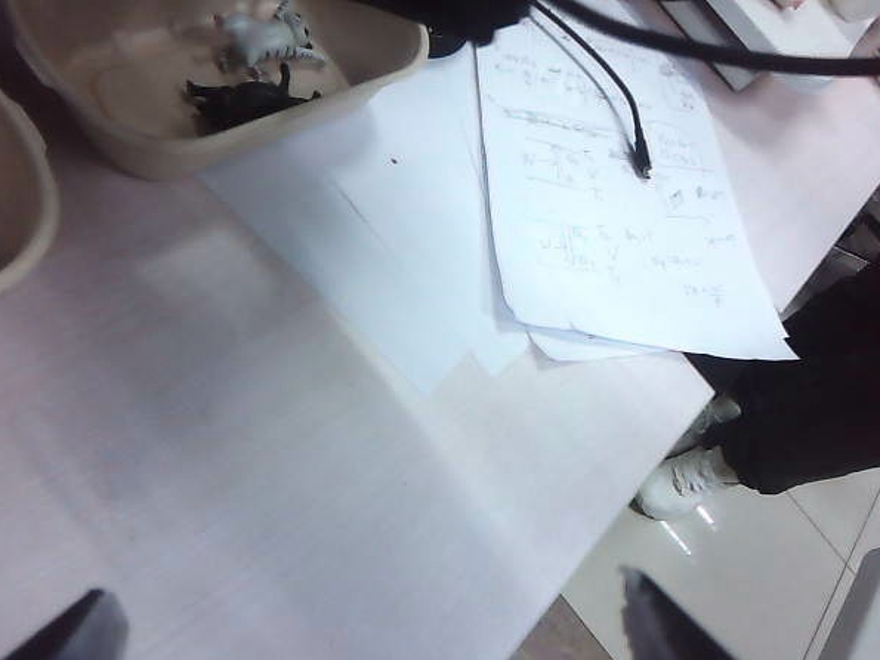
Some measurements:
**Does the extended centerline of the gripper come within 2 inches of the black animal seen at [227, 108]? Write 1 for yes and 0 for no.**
0

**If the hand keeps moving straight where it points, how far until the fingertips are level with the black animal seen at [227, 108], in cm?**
Around 27.5 centimeters forward.

